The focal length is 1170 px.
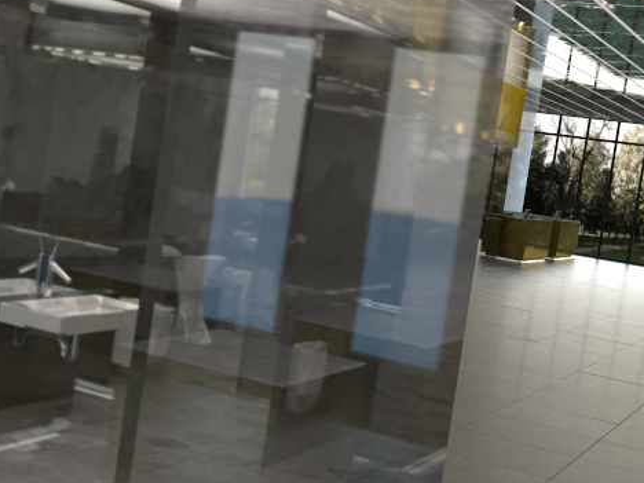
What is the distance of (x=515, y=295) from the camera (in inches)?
1153

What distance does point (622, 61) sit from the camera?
2882cm

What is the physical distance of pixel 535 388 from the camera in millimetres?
16254

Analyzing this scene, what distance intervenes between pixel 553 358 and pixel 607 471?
736cm

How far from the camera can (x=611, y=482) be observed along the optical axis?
38.3 ft

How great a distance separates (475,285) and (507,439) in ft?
57.6

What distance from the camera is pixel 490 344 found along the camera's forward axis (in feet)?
65.0

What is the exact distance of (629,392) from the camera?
17221mm

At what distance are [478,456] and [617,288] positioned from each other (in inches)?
1018

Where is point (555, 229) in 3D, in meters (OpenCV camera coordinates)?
(8.86, -0.52, 46.73)

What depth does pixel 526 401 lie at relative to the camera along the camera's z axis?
1522 centimetres

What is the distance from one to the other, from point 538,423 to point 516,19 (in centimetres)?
1201

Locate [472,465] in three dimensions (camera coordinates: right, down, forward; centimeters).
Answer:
(138, 209, 1136)

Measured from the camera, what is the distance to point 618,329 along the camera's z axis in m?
25.2

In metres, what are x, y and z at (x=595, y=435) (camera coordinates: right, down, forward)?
(3.01, 2.16, 13.78)

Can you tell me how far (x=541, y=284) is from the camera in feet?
111
